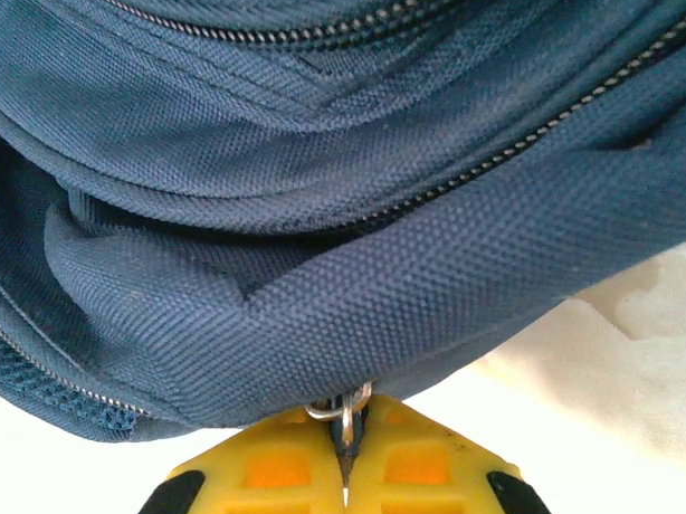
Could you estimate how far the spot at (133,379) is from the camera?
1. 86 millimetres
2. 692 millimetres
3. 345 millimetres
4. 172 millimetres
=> 1
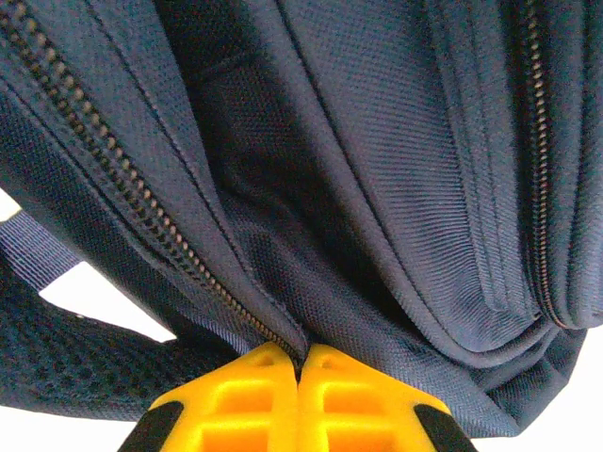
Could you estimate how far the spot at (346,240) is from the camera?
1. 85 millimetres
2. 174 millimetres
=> 1
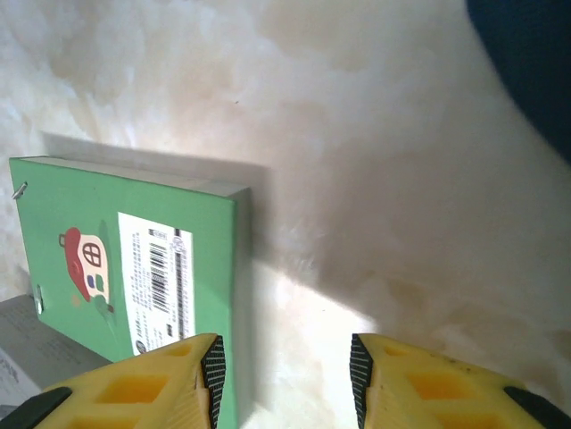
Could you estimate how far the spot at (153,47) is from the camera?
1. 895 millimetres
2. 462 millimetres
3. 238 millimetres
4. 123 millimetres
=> 4
